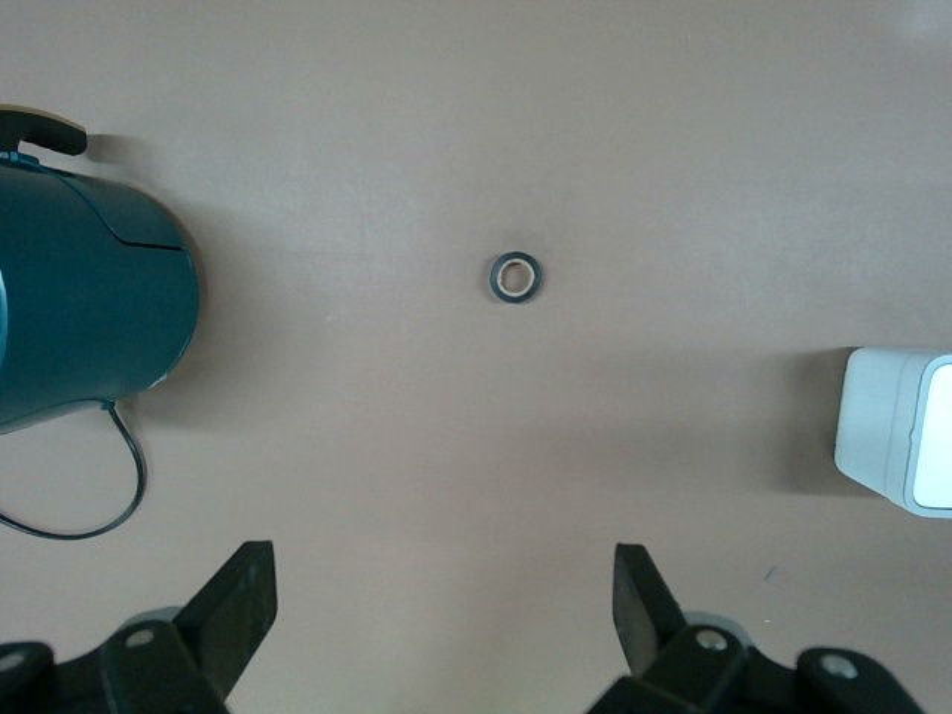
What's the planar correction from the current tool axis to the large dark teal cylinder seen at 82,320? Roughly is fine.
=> It's 29 centimetres left and 7 centimetres up.
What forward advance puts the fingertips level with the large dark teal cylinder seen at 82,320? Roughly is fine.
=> 28 centimetres along the approach axis.
